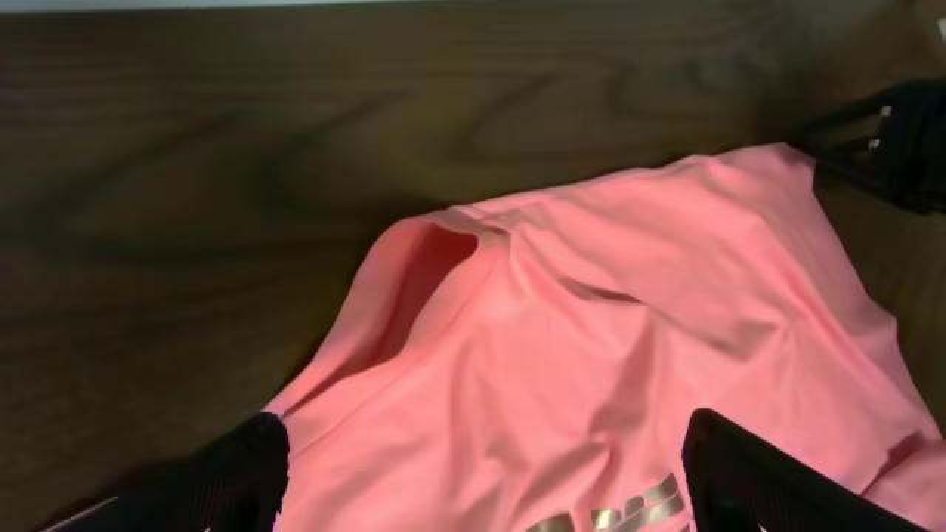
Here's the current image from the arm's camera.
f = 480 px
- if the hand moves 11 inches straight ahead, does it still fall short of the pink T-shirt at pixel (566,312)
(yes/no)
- No
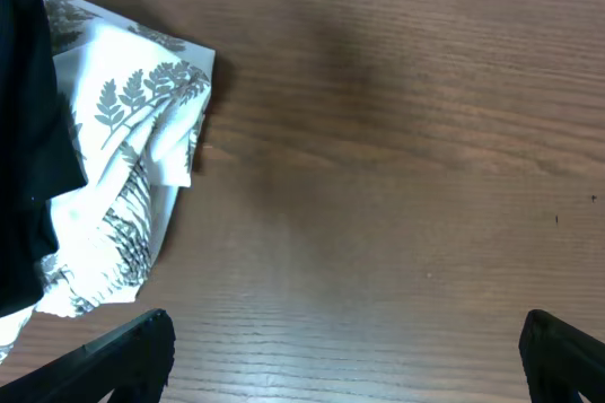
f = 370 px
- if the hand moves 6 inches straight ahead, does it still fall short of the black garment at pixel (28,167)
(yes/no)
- No
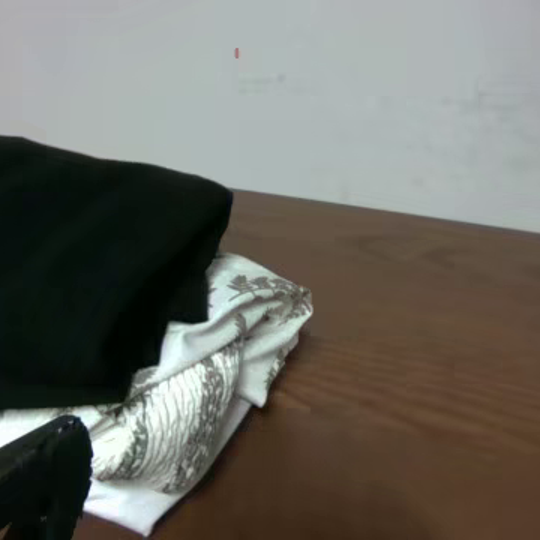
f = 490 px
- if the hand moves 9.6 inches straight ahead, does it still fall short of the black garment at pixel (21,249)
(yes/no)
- No
